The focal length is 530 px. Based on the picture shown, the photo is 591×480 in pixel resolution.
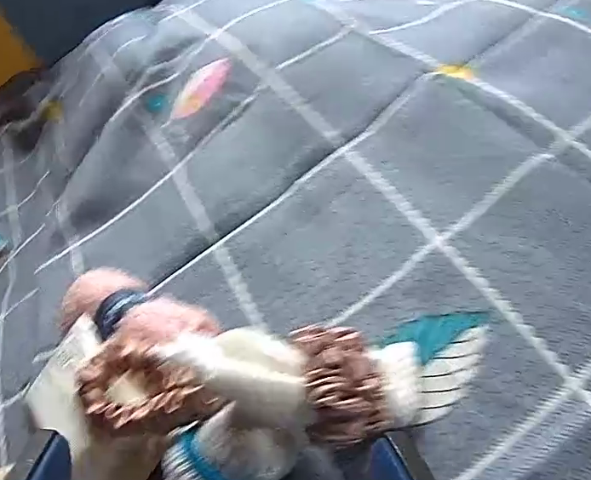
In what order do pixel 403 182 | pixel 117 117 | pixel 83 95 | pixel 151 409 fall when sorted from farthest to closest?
1. pixel 83 95
2. pixel 117 117
3. pixel 403 182
4. pixel 151 409

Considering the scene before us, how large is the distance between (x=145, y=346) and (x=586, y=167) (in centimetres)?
25.5

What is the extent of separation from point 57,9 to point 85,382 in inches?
29.57

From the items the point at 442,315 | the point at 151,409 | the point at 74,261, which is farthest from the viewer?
the point at 74,261

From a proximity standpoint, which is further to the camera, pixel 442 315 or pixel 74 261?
pixel 74 261

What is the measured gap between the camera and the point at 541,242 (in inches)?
9.48

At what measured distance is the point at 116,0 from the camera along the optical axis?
30.42 inches

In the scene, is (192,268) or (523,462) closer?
(523,462)

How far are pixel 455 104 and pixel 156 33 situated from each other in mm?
341

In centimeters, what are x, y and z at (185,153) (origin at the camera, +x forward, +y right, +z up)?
(41.0, -8.7, 7.0)

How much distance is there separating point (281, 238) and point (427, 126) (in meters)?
0.117

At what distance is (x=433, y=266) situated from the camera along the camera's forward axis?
259 mm

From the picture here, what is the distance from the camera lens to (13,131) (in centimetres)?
67.6

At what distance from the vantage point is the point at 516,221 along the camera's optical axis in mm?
254

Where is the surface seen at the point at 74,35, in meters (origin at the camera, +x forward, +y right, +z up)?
(0.772, -0.353, 0.353)

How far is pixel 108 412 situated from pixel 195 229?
164 millimetres

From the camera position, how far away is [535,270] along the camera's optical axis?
23.3 centimetres

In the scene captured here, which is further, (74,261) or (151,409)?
(74,261)

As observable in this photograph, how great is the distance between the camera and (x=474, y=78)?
1.097ft

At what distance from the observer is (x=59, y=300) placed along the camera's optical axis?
35.8cm

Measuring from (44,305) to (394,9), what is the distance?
0.410 m

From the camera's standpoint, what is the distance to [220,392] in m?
0.181

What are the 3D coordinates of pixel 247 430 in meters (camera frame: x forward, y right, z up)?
(0.189, -0.017, -0.072)
